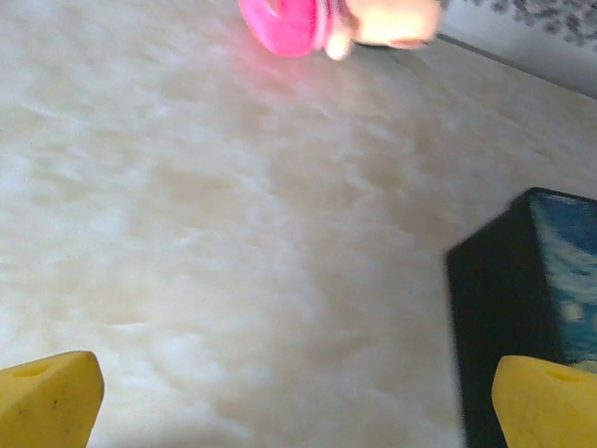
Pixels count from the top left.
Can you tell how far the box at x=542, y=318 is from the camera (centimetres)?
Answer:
about 19.8 centimetres
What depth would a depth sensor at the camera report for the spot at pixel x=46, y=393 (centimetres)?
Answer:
about 7.5 centimetres
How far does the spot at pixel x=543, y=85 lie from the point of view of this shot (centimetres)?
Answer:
about 42.7 centimetres
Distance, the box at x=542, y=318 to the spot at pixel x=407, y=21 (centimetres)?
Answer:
about 25.3 centimetres
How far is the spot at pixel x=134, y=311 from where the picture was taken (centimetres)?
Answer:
about 22.6 centimetres
